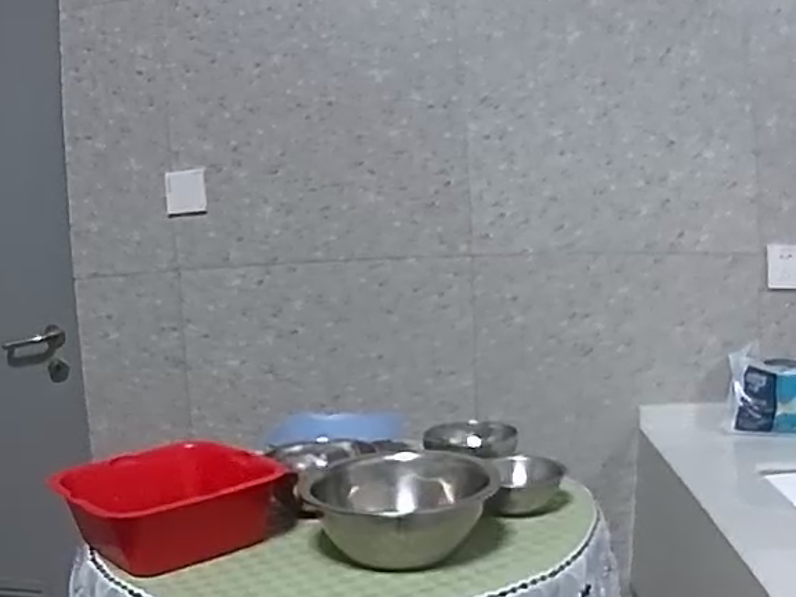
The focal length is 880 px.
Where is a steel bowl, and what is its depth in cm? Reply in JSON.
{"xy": [393, 523], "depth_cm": 89.8}
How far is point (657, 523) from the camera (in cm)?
151.8
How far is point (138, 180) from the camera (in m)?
1.804
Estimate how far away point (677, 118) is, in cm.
154.7
